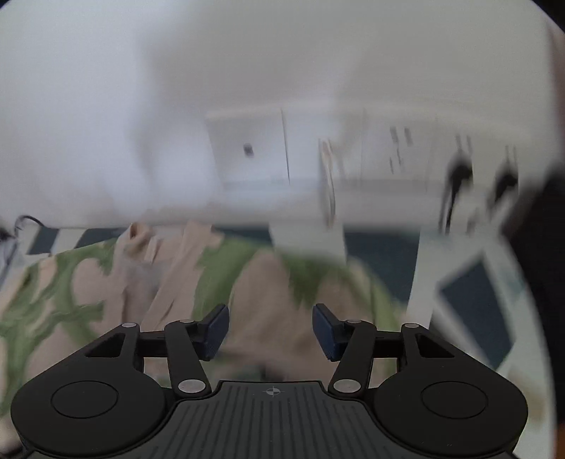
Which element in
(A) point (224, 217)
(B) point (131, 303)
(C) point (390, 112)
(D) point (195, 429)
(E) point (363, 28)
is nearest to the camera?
(D) point (195, 429)

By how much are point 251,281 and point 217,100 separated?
0.658ft

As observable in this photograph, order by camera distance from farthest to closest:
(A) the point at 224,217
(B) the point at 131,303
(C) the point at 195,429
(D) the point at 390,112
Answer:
1. (A) the point at 224,217
2. (B) the point at 131,303
3. (D) the point at 390,112
4. (C) the point at 195,429

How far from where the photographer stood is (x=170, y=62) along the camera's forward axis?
0.715ft

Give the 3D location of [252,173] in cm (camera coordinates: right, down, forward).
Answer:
(-1.8, -8.5, 31.2)

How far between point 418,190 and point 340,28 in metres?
0.212

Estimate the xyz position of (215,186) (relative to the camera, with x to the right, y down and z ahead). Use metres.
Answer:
(-0.067, -0.073, 0.332)

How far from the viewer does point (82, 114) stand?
260mm

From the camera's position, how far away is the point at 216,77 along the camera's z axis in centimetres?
23.1

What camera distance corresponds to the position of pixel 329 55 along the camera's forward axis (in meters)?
0.202

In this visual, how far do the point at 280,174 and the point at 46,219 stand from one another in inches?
19.44

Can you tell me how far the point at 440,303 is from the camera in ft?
0.812

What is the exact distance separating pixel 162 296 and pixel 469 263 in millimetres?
385

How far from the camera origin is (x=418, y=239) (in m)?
0.313

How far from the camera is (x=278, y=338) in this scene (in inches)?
9.47

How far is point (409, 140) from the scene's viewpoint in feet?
0.814

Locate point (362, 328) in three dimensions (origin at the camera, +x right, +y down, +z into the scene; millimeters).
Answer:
(34, 30, 88)

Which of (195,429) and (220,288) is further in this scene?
(220,288)

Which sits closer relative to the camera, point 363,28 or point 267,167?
point 363,28

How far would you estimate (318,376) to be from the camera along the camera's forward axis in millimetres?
208

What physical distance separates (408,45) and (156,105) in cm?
27.6

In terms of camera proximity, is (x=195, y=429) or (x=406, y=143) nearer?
(x=195, y=429)

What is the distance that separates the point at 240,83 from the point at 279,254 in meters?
0.198
